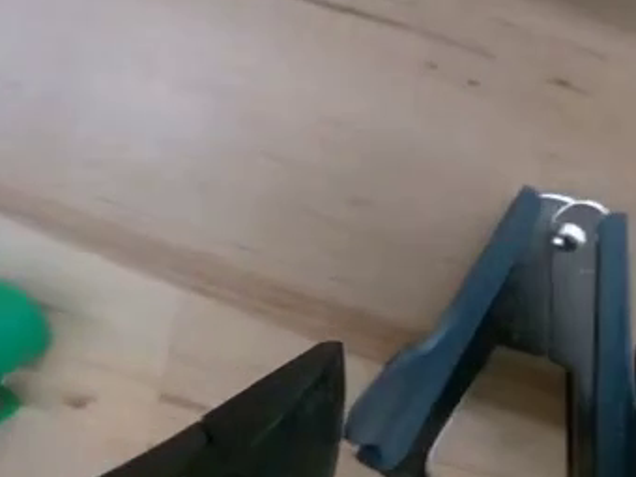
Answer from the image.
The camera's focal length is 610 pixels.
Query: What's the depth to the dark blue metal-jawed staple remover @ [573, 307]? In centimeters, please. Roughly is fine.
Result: 9 cm
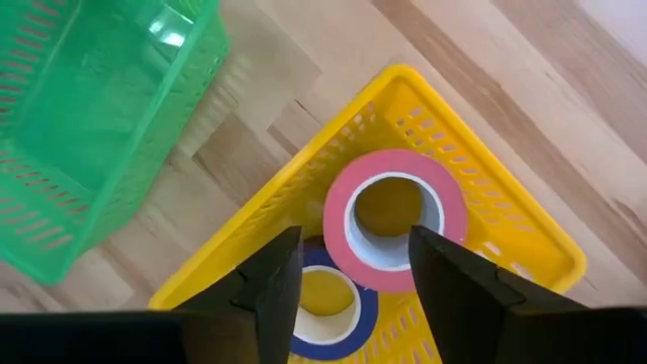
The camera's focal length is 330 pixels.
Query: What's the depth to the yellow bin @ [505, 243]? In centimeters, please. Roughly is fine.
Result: 17 cm
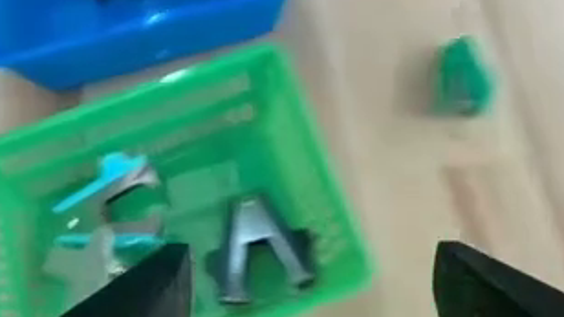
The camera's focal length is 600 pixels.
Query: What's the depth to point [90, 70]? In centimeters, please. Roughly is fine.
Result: 30 cm
